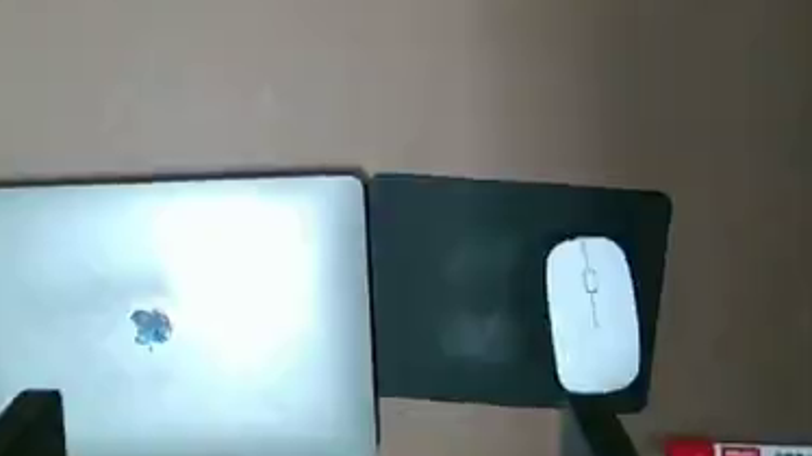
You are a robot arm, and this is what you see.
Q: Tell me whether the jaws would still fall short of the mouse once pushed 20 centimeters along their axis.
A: yes
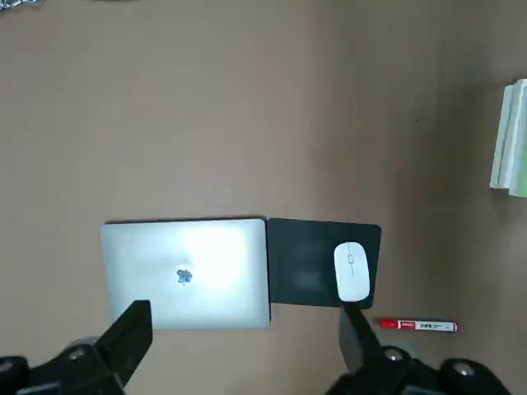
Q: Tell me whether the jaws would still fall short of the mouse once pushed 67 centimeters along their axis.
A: no
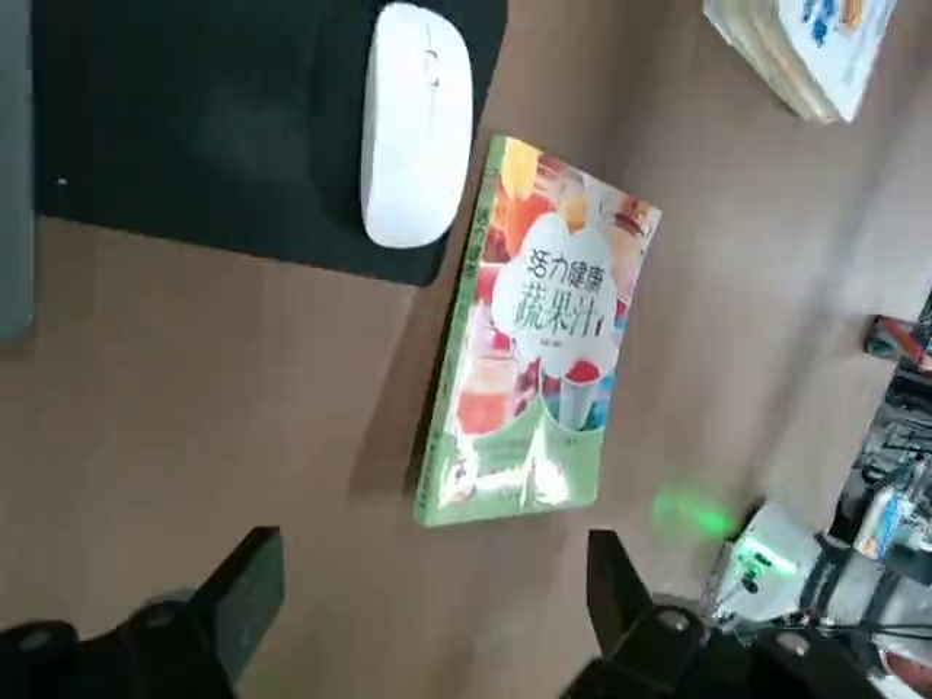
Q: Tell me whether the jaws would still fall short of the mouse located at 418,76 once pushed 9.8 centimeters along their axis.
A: yes
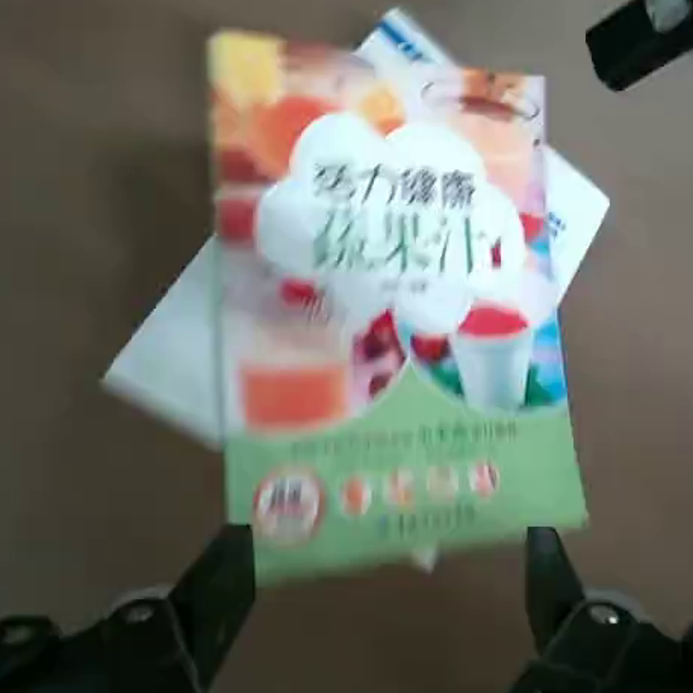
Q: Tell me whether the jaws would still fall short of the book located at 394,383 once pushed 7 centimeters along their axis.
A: yes
